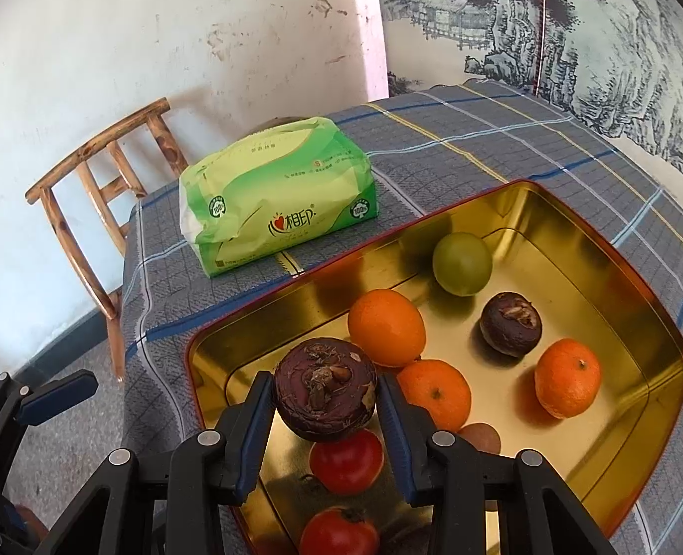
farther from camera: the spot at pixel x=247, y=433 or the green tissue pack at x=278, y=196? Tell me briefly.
The green tissue pack at x=278, y=196 is more distant.
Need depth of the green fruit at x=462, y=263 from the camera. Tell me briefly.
Approximately 15.9 cm.
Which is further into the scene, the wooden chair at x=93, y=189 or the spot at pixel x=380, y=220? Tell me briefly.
That would be the wooden chair at x=93, y=189.
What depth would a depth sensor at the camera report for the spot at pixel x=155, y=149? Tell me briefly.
68.2 cm or so.
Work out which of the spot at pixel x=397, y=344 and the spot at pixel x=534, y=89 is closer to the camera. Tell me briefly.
The spot at pixel x=397, y=344, by the look of it.
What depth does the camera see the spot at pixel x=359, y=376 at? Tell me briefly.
The depth is 10.8 cm.
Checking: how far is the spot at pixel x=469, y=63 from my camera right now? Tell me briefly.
The camera is 59.1 cm from the spot at pixel x=469, y=63.
